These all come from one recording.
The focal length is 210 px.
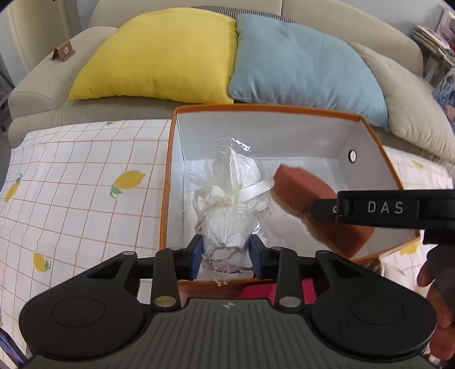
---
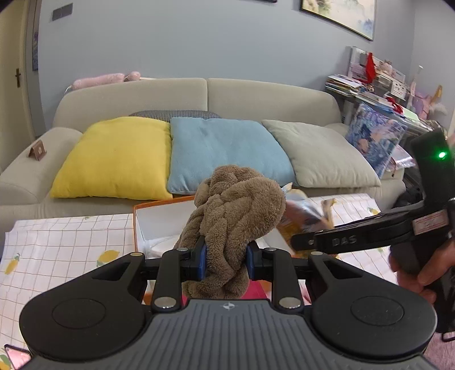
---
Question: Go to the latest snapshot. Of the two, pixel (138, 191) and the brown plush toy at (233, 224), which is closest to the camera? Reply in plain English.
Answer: The brown plush toy at (233, 224) is in front.

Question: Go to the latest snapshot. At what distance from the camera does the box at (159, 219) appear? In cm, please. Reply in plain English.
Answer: I'd say 45.9 centimeters.

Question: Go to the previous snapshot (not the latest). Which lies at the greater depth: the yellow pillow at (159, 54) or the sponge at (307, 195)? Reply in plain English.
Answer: The yellow pillow is farther.

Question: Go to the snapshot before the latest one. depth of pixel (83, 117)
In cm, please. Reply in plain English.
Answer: It's about 43.0 centimeters away.

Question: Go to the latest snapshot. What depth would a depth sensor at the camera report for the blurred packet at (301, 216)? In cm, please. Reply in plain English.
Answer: Roughly 20.8 centimeters from the viewpoint.

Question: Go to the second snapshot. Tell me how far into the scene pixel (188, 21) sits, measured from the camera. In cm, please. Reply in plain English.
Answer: Depth: 98.5 centimeters.

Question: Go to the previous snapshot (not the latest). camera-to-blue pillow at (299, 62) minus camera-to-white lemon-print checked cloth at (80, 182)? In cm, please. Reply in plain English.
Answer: Around 6.9 centimeters, I think.

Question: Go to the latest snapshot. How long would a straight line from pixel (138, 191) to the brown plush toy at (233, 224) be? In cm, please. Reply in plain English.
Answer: My estimate is 50.7 centimeters.

